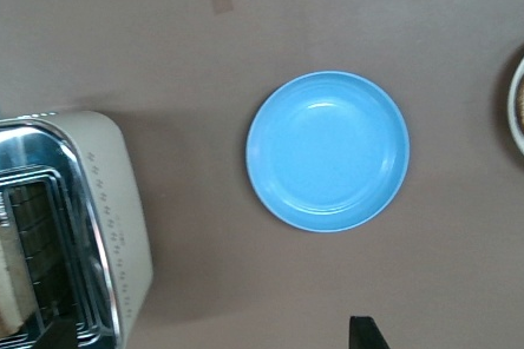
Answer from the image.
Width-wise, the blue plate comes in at 19.9 centimetres.
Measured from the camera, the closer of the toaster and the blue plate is the toaster.
